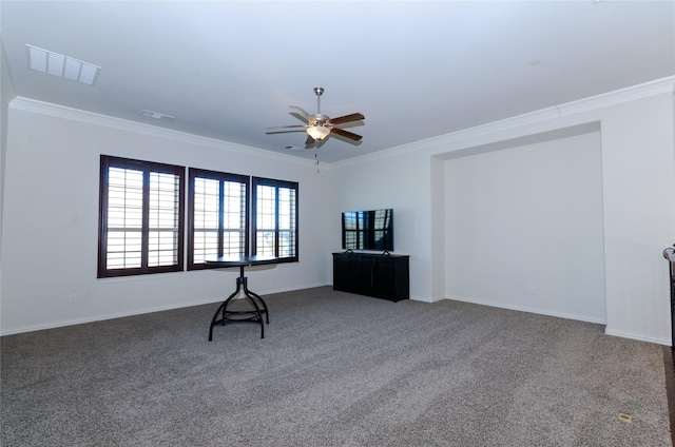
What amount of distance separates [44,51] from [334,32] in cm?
261

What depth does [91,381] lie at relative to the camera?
2.66 meters

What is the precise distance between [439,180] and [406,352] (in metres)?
3.47

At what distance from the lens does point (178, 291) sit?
5223mm

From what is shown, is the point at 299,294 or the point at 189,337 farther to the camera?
the point at 299,294

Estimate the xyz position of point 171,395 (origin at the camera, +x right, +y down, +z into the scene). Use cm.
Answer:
(-124, 128, 243)

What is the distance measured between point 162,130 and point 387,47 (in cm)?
384

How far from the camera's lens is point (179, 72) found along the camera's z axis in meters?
3.27

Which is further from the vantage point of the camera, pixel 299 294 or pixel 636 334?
pixel 299 294

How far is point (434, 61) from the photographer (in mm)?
3088

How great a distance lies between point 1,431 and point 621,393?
4139 mm

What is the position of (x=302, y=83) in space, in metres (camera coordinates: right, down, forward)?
(-0.38, -1.50, 3.51)

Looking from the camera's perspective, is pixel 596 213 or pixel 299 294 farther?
pixel 299 294

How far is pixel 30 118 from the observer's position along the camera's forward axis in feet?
13.3

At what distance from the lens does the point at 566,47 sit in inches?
113

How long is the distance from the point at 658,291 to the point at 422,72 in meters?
3.45

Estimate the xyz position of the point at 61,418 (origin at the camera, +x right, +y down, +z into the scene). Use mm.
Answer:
(-1799, 1269, 2133)

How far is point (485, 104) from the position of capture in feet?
13.5

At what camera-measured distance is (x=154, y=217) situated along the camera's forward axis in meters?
4.98

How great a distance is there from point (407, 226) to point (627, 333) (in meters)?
3.23

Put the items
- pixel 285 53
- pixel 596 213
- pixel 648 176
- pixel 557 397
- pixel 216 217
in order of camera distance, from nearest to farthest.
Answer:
pixel 557 397
pixel 285 53
pixel 648 176
pixel 596 213
pixel 216 217

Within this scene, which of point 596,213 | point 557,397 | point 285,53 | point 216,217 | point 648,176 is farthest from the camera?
point 216,217

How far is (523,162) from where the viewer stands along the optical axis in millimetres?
5004
